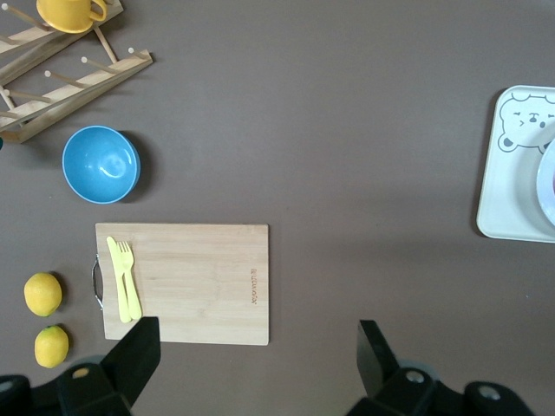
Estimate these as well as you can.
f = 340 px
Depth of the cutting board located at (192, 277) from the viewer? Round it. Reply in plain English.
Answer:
The camera sees the cutting board located at (192, 277) at a depth of 64 cm.
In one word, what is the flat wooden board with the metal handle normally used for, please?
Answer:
Cutting
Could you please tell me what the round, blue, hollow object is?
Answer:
A blue bowl
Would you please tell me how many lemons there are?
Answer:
There are two lemons.
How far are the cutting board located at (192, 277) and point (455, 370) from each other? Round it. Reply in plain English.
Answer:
From the cutting board located at (192, 277) to point (455, 370) it is 55 cm.
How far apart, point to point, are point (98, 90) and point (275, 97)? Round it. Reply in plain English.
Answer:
Point (275, 97) lies at a distance from point (98, 90) of about 32 cm.
